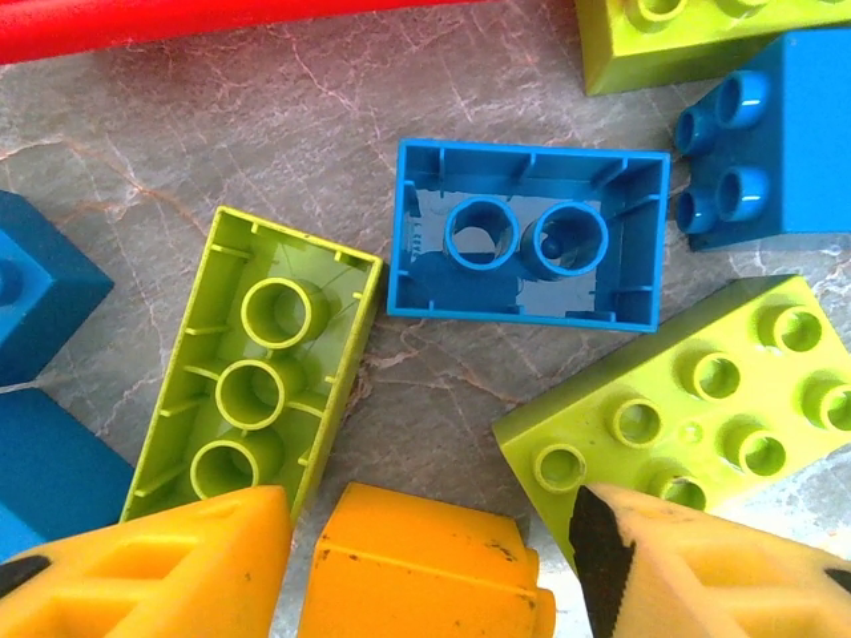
[request] If someone pokes the left side of the lime green brick at (x=713, y=406) from the camera's perspective, does it slide farther or closer with respect to the blue brick at (x=512, y=233)?
[reply] farther
[request] After img = np.fliplr(img), which side of the lime green brick at (x=713, y=406) is the blue brick at (x=512, y=233) on, right or left?
[reply] right
